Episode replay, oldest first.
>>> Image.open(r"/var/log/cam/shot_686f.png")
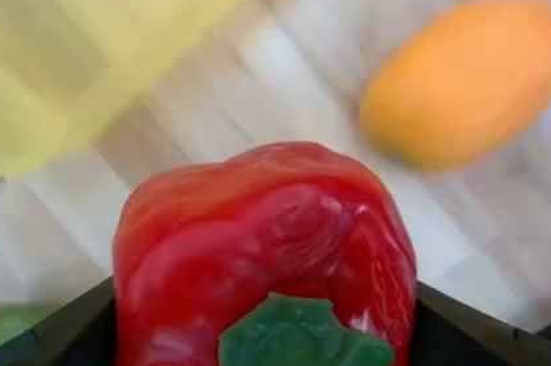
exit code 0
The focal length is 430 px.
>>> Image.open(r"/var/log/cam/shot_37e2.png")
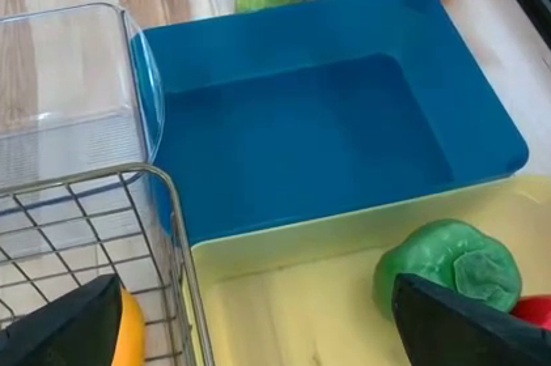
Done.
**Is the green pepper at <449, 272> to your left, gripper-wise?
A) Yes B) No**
B

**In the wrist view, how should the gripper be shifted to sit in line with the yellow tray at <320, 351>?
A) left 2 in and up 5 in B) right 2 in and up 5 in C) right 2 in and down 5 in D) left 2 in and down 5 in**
C

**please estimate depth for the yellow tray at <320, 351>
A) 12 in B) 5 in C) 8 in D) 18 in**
A

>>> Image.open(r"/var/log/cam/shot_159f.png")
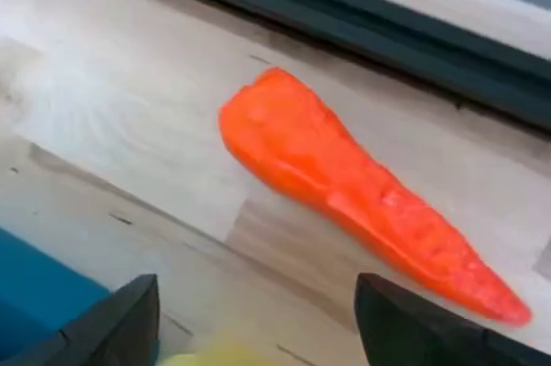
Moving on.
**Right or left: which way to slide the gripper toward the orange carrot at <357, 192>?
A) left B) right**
B

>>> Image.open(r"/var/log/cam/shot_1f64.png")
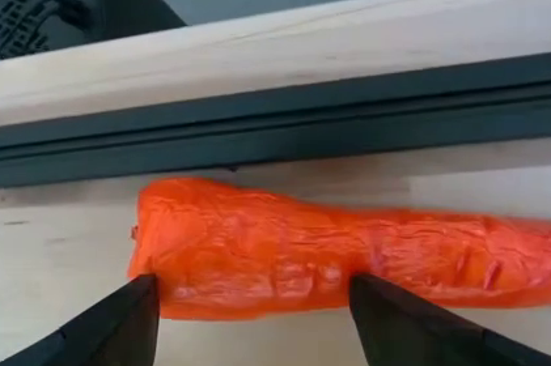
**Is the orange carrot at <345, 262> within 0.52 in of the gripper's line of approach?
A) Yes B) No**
B

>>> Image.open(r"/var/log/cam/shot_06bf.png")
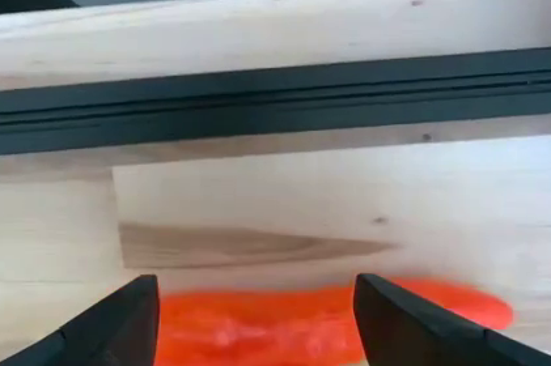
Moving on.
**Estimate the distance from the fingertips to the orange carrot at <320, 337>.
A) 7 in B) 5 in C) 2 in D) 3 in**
C

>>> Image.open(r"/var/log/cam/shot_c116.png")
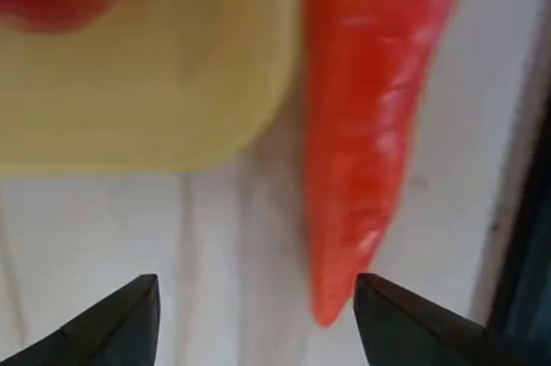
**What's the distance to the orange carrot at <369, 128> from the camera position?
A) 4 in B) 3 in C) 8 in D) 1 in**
A

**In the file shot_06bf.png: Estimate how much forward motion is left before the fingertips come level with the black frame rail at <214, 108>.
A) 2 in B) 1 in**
A

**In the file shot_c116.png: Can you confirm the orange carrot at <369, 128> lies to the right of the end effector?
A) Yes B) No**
A

